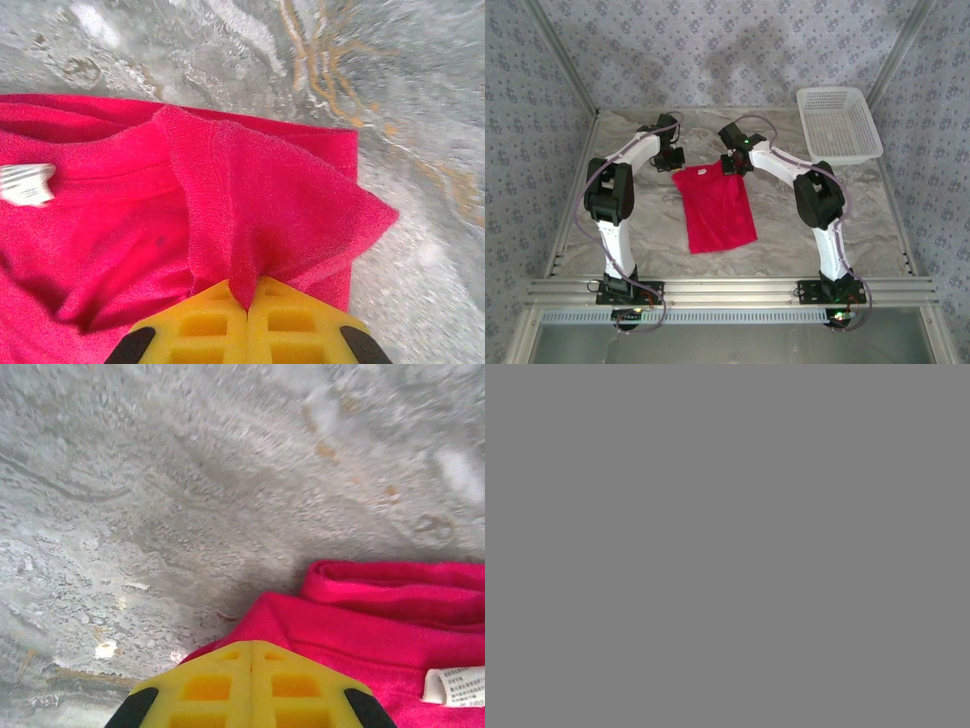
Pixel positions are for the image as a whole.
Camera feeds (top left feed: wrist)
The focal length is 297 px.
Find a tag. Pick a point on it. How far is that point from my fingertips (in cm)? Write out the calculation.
Where the fingertips would meet: pixel (246, 294), depth ≈ 9.3 cm
Tag: pixel (26, 185), depth ≈ 12.5 cm
Ahead = object depth - fingertip depth = 12.5 - 9.3 = 3.2 cm
Right of the fingertips ≈ -9.4 cm
Down from the fingertips ≈ -3.4 cm
Total distance = sqrt(ahead^2 + right^2 + down^2) = sqrt(3.2^2 + (-9.4)^2 + (-3.4)^2) = 10.5 cm
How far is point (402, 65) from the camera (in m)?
0.132
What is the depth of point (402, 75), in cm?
13.2
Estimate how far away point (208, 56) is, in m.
0.145
